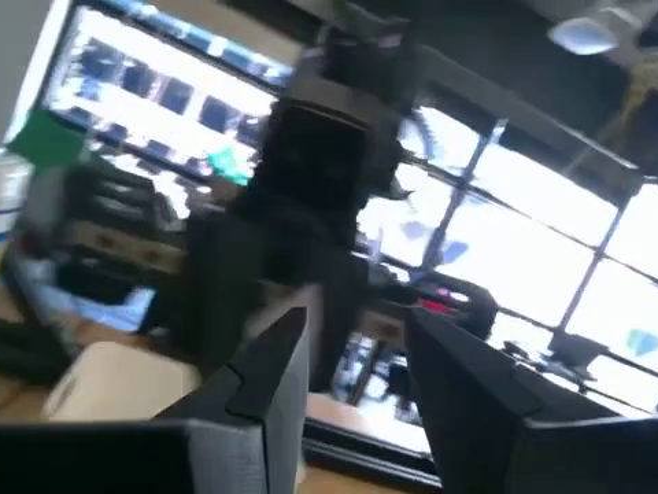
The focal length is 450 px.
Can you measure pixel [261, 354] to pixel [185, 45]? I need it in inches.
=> 134.8 in
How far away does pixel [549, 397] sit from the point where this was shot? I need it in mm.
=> 63 mm
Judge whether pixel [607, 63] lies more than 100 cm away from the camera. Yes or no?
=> Yes
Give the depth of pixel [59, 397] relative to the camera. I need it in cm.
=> 32.9 cm
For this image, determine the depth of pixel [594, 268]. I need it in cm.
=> 364.1 cm
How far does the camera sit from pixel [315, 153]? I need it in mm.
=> 188 mm
